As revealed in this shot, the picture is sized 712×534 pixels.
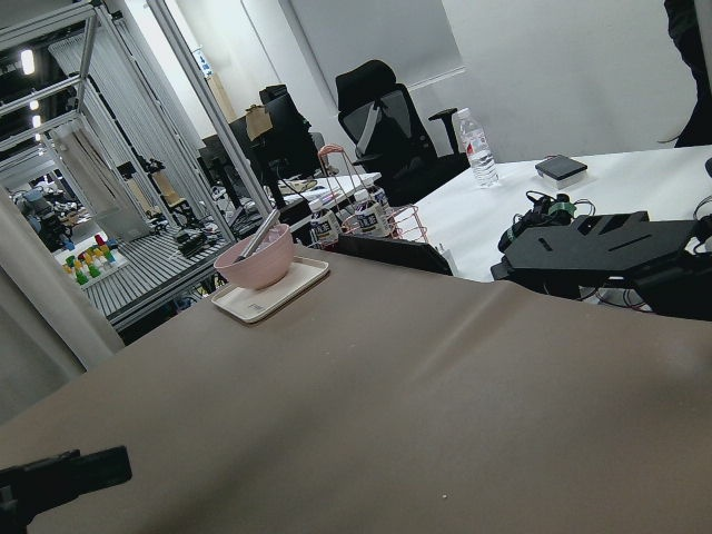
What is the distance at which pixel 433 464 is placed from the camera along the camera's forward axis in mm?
505

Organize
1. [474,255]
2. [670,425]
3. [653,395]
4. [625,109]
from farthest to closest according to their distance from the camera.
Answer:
[625,109] → [474,255] → [653,395] → [670,425]

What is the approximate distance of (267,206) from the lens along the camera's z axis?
1.404 metres

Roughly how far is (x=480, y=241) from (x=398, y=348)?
1.734ft

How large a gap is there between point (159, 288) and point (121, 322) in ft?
0.561

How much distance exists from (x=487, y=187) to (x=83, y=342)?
1.356 metres

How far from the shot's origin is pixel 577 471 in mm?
429

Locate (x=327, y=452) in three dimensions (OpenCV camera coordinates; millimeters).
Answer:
(-34, 215, 591)

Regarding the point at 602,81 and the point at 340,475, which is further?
the point at 602,81

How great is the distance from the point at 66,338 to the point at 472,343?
1.469 m

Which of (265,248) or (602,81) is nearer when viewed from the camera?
(265,248)

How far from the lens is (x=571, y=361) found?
21.54 inches

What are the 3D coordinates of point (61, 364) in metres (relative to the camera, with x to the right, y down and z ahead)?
(-0.959, 0.321, 1.666)

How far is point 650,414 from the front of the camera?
0.446 metres

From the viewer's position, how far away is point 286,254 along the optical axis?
1190mm

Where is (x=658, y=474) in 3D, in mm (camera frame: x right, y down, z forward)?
(232, 161, 395)

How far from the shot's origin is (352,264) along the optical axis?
1.098 metres

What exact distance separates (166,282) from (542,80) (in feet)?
7.150

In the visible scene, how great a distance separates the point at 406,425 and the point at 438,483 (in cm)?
9.6

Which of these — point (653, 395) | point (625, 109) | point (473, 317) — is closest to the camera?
point (653, 395)

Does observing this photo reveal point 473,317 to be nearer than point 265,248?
Yes

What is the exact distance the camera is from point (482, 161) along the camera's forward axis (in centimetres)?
144.6

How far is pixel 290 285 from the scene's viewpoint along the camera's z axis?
113.8cm
